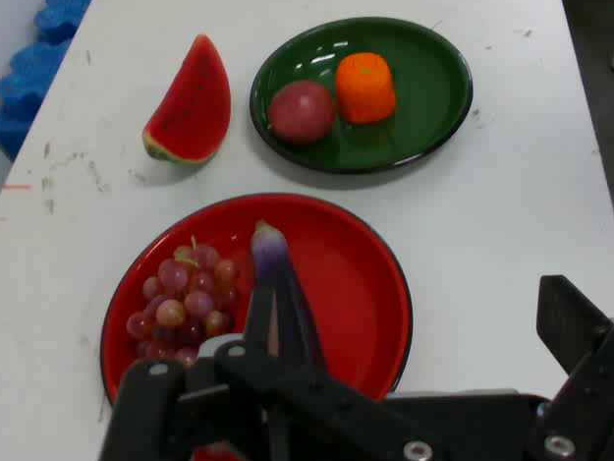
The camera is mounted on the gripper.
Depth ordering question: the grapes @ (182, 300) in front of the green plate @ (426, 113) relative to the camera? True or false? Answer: True.
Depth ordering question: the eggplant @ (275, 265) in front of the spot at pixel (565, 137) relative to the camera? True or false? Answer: True.
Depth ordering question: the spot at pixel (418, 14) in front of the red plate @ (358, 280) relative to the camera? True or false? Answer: False.
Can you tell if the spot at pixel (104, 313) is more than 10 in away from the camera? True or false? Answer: True.
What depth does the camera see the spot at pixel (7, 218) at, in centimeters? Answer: 60.4 cm.
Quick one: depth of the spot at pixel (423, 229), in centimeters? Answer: 53.1 cm.
